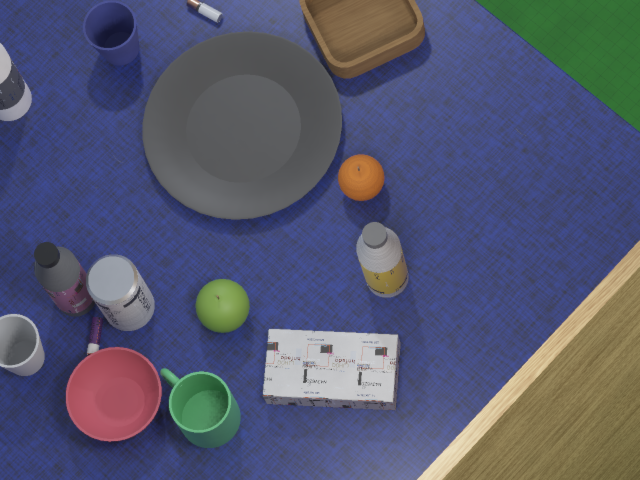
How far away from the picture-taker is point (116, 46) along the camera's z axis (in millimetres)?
3218

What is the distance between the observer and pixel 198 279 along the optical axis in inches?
122.11

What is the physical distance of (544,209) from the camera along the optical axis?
3077 millimetres

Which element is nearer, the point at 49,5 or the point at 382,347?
the point at 382,347

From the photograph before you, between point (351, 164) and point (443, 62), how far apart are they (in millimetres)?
203

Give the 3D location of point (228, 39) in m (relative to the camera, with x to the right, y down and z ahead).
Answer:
(-0.121, -0.266, 3.188)

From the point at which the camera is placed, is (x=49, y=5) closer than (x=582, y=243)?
No

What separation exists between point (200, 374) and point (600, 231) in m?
0.541

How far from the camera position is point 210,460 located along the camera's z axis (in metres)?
3.022

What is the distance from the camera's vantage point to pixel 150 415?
3.027m

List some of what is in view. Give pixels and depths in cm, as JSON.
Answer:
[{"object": "bottle", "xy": [62, 279], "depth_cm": 298.2}, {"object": "bowl", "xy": [113, 394], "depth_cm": 306.1}]

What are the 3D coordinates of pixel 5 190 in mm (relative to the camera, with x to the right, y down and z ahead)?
(-415, -65, 3174)

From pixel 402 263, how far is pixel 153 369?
34.0 cm

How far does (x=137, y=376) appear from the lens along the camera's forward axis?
10.034ft

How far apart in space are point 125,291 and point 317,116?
36.7cm

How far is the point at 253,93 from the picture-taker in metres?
3.172

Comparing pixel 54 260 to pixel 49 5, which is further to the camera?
pixel 49 5

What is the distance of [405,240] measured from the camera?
10.123 ft
